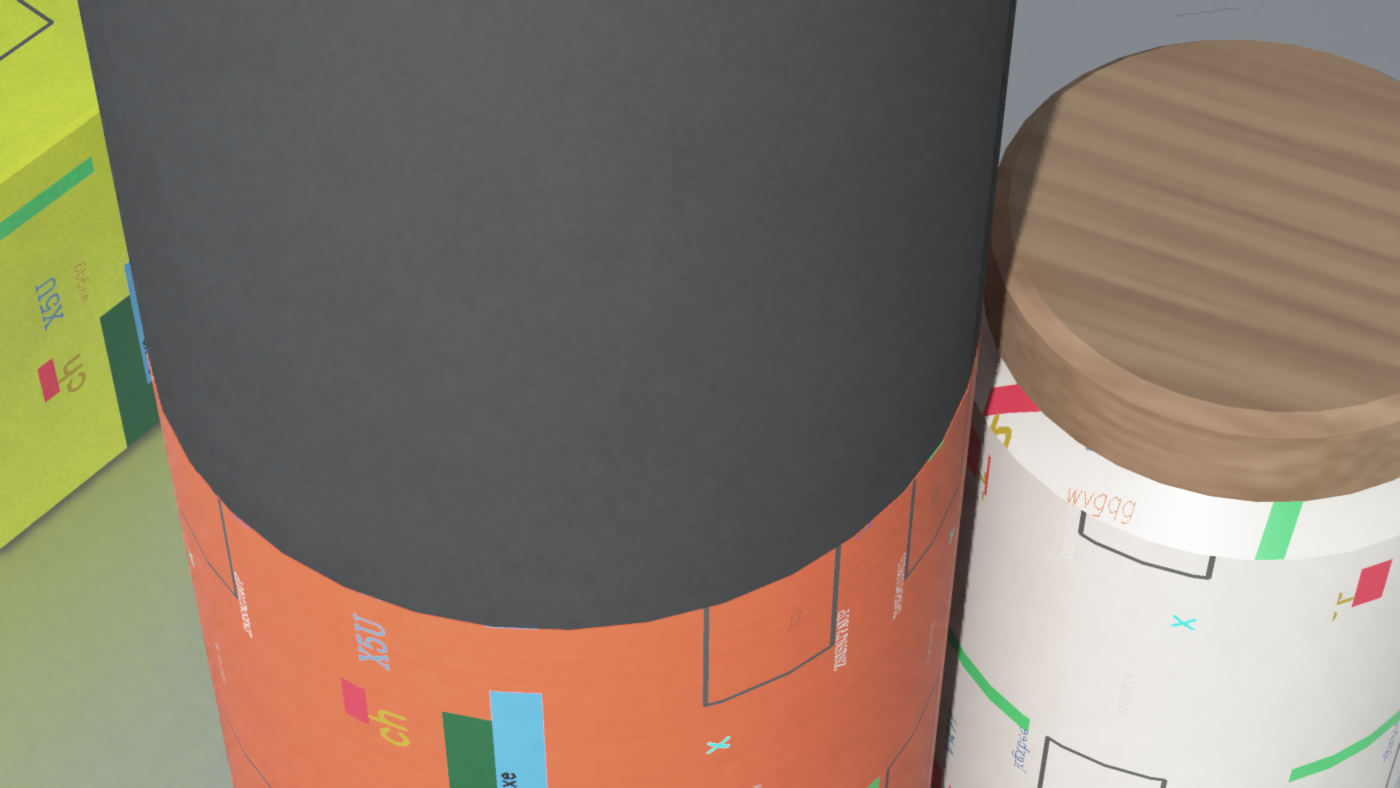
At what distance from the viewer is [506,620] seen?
310mm

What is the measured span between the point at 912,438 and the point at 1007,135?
0.259 m

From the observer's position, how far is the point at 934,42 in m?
0.272

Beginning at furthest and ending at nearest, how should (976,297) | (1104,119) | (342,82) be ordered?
(1104,119)
(976,297)
(342,82)

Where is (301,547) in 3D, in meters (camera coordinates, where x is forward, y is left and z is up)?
(0.314, 0.039, -0.015)

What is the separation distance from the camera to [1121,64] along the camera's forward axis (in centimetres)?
37.1

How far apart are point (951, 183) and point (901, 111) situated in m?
0.019

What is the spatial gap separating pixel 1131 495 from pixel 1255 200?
3.6 cm

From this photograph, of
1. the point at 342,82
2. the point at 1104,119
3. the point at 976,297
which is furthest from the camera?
the point at 1104,119

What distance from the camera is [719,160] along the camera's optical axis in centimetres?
26.4

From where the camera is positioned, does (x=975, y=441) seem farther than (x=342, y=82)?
Yes

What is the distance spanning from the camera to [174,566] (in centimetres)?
50.8

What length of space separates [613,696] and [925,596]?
0.139ft

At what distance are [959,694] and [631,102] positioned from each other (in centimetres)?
16.3

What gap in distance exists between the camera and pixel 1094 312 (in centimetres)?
34.6

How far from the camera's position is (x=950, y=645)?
0.400 m

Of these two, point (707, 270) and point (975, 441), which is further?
point (975, 441)

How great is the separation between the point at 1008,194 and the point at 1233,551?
0.047 metres

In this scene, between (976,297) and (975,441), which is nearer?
(976,297)

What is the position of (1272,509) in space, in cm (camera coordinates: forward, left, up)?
(35.0, -6.2, -1.3)

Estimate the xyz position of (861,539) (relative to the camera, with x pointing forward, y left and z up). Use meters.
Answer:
(0.320, -0.016, -0.015)

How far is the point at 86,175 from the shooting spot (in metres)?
0.475

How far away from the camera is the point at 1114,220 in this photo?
355mm
